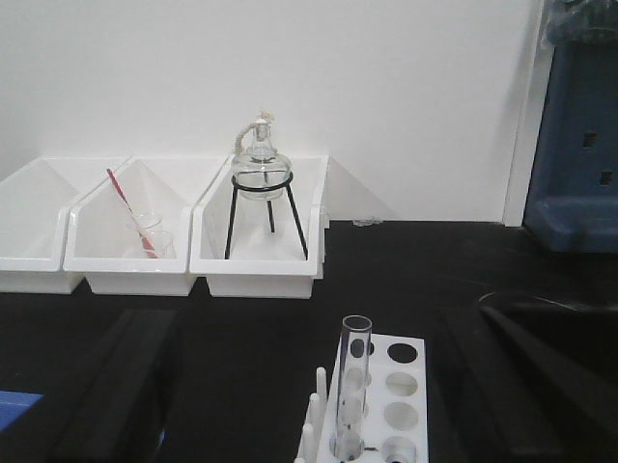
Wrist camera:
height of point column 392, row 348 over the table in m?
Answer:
0.095
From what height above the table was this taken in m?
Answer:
0.376
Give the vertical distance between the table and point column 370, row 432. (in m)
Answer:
0.097
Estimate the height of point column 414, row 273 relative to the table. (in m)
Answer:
0.000
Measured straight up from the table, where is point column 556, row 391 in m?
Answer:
0.313
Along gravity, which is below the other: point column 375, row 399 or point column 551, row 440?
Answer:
point column 375, row 399
